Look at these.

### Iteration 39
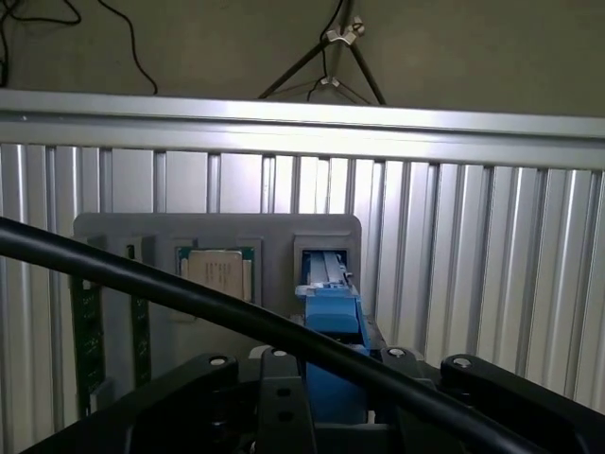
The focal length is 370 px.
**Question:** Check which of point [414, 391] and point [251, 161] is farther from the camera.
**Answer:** Point [251, 161]

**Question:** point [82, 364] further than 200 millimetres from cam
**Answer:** Yes

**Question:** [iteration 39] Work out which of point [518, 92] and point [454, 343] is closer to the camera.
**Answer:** Point [454, 343]

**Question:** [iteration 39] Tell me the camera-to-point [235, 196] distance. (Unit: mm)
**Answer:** 271 millimetres


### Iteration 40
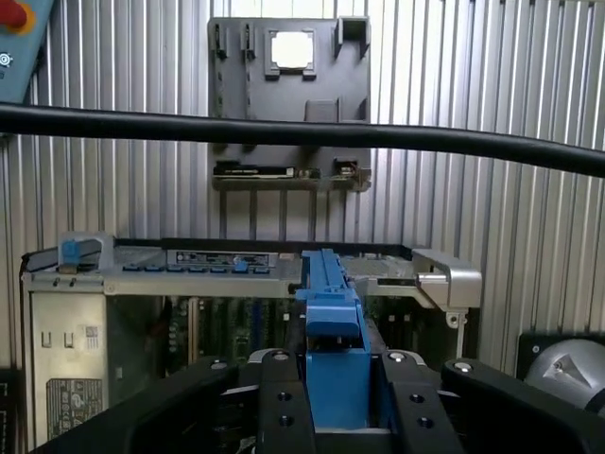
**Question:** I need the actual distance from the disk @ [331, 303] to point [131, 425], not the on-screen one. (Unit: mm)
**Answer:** 72 millimetres


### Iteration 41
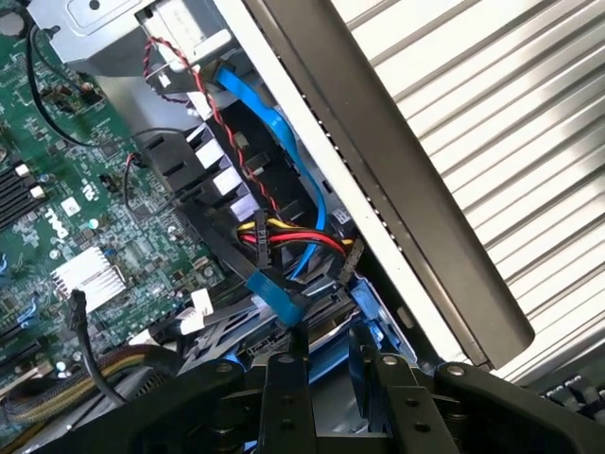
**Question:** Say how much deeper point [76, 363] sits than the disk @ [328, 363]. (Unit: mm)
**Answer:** 100 millimetres


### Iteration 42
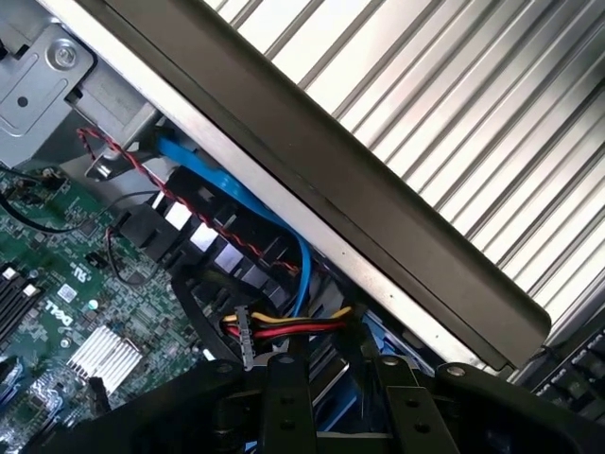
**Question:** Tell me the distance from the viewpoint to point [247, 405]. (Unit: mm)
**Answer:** 98 millimetres

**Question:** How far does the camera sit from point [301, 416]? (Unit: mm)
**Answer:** 79 millimetres

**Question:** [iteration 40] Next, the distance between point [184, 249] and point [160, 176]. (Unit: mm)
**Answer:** 101 millimetres

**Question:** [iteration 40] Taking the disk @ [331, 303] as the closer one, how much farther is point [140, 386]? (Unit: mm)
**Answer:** 283 millimetres


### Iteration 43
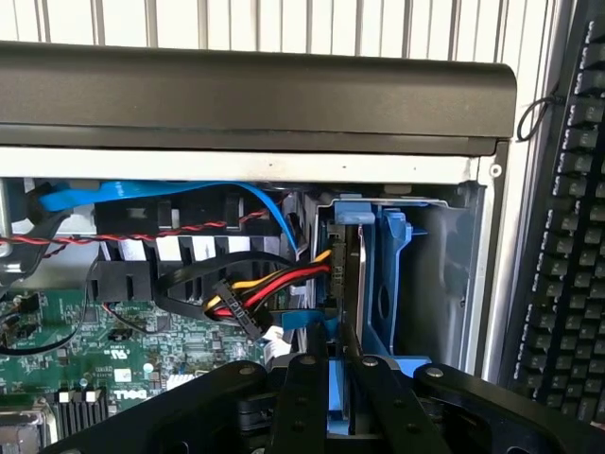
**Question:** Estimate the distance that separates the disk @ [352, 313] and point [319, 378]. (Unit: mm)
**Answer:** 85 millimetres

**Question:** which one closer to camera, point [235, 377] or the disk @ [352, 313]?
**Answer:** Point [235, 377]

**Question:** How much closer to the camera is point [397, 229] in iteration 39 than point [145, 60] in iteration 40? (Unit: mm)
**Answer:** 194 millimetres

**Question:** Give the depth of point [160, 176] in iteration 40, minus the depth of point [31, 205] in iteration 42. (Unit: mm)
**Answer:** 178 millimetres

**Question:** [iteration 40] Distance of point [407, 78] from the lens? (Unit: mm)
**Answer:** 488 millimetres

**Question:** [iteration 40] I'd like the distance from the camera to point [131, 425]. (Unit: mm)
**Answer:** 77 millimetres

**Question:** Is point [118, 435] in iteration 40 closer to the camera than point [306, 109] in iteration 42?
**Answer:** Yes

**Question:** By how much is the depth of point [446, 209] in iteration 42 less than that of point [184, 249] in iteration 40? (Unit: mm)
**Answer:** 138 millimetres

